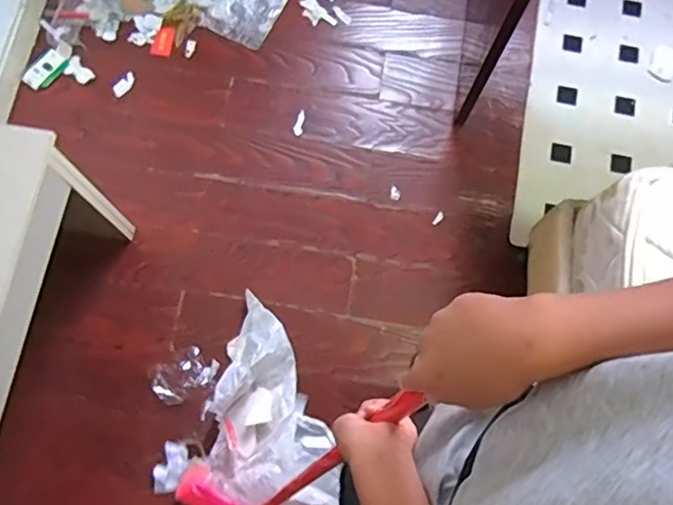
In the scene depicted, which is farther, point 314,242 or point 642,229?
point 314,242

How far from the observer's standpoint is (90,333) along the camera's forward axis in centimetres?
136.2

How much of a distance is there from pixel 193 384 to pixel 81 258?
0.41 meters

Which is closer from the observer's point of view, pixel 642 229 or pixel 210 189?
pixel 642 229

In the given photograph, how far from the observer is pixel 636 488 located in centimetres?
25.9

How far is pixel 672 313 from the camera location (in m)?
0.34

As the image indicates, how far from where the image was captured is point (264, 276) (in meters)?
1.39

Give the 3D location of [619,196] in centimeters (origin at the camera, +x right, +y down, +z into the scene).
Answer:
(45.3, -9.0, 91.8)

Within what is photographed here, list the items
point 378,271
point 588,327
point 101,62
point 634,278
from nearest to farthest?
point 588,327
point 634,278
point 378,271
point 101,62

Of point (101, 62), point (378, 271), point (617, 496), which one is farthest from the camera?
point (101, 62)

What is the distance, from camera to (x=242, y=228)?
4.679 ft

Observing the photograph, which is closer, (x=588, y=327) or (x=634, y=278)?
(x=588, y=327)

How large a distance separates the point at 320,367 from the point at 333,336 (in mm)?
79

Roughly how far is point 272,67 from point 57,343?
34.95 inches

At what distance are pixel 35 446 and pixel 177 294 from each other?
450mm

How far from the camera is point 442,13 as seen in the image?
1.58 m

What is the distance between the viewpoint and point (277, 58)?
1.55 metres

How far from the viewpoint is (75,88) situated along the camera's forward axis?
59.88 inches

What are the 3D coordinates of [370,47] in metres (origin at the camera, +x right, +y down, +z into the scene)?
(0.095, -0.566, 1.581)

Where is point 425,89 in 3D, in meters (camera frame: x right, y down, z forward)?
(0.241, -0.440, 1.546)

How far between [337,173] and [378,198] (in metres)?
0.12

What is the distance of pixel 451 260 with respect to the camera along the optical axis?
139.0 cm

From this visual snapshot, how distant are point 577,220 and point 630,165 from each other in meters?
0.55
